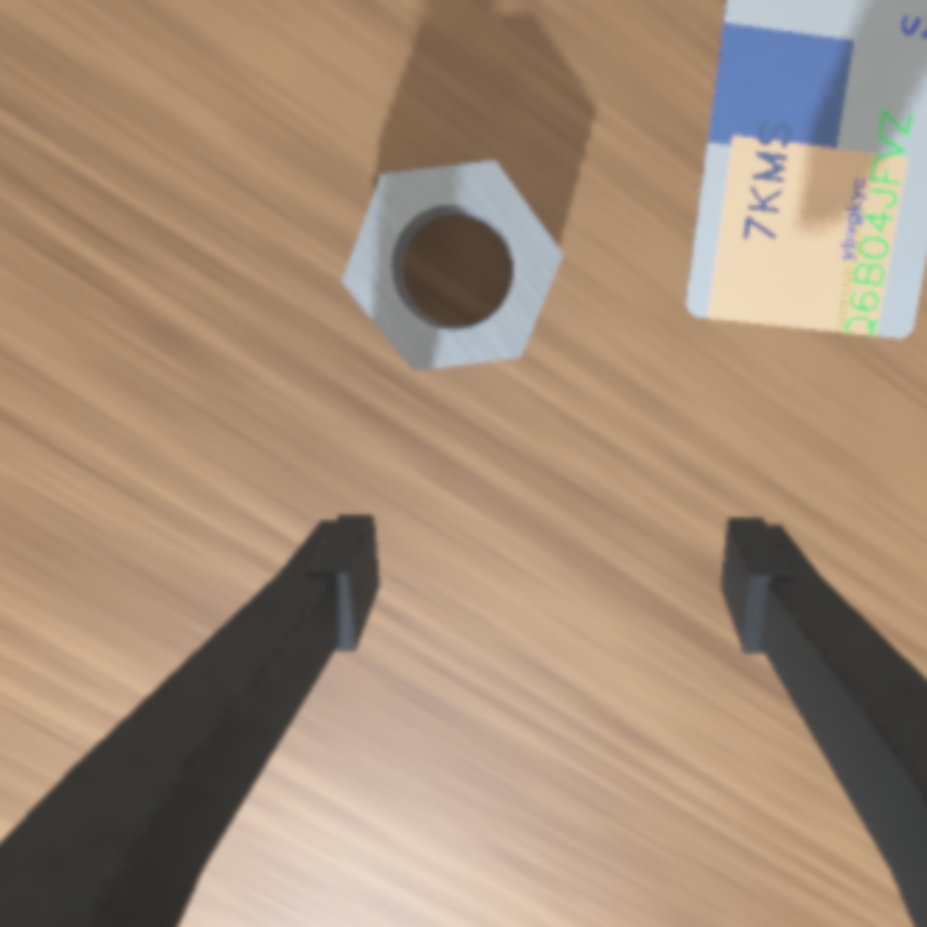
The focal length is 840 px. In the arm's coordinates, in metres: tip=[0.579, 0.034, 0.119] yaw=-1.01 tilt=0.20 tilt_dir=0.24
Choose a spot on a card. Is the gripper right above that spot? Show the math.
Card: at (830, 119)
Where the gripper would land: (539, 493)
Gap right in the picture ≈ 0.064 m
Gap up in the picture ≈ 0.084 m
Picture right, in the arm's axes = (cos(yaw), sin(yaw)) = (cos(-1.01), sin(-1.01)) = (0.532, -0.847)
Picture up, in the arm's axes = (-sin(yaw), cos(yaw)) = (0.847, 0.532)
Move = gap right × picture right + gap up × picture up = 0.064 × (0.532, -0.847) + 0.084 × (0.847, 0.532) = (0.105, -0.010) m
Target = tip + move = (0.579, 0.034) + (0.105, -0.010) = (0.684, 0.024) m
Distance to move = √(0.105² + (-0.010)²) = 0.105 m
Lined up (within 0.02 m)? 0.105 ≥ 0.02, so no
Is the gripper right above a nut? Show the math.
Nut: at (380, 251)
Where the gripper would land: (539, 493)
Gap right in the picture ≈ -0.032 m
Gap up in the picture ≈ 0.054 m
Picture right, in the arm's axes = (cos(yaw), sin(yaw)) = (cos(-1.01), sin(-1.01)) = (0.532, -0.847)
Picture up, in the arm's axes = (-sin(yaw), cos(yaw)) = (0.847, 0.532)
Move = gap right × picture right + gap up × picture up = -0.032 × (0.532, -0.847) + 0.054 × (0.847, 0.532) = (0.029, 0.056) m
Target = tip + move = (0.579, 0.034) + (0.029, 0.056) = (0.608, 0.090) m
Distance to move = √(0.029² + 0.056²) = 0.063 m
Lined up (within 0.02 m)? 0.063 ≥ 0.02, so no
